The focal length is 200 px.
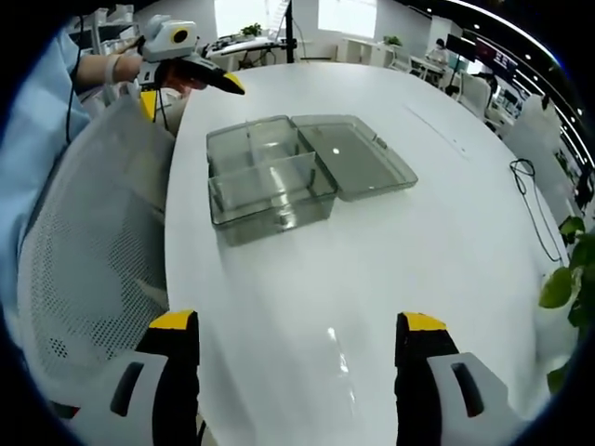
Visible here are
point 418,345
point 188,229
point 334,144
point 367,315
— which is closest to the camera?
point 418,345

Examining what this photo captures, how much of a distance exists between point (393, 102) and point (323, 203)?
46.2 centimetres

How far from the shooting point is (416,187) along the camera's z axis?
24.0 centimetres

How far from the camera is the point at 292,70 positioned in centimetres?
54.7

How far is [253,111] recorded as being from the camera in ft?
1.140

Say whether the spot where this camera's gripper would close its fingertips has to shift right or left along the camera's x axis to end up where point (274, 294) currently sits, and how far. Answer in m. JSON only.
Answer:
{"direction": "left", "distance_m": 0.025}

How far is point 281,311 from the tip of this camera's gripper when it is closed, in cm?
4.1

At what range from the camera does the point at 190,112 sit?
1.224 ft

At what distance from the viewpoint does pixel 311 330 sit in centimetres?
15.1

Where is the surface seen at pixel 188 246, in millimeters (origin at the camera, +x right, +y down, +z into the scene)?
(-120, 21, 190)

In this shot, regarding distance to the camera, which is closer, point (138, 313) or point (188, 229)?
point (138, 313)

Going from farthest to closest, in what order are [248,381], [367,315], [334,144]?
[334,144], [367,315], [248,381]

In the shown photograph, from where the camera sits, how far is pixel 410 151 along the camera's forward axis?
285 millimetres

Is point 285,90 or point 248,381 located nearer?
point 248,381

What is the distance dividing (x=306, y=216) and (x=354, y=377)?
0.513 ft

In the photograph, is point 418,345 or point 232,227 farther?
point 232,227

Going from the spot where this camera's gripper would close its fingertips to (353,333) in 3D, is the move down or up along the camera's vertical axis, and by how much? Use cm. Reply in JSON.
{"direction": "down", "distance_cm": 3.1}

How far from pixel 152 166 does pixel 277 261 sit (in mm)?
265

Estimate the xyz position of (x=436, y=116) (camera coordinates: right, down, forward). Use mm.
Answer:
(408, -326, 404)

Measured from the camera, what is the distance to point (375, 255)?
0.188m

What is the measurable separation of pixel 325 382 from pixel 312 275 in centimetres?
10.0

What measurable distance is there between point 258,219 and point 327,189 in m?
0.076

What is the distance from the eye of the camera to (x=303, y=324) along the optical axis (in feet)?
0.504

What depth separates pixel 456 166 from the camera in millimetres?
277

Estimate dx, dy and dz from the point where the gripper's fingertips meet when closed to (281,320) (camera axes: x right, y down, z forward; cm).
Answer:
(-1.9, 1.8, 3.0)

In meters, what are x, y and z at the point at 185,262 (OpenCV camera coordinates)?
(-0.118, 0.037, 0.181)

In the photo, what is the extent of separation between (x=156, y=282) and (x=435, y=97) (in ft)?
3.407
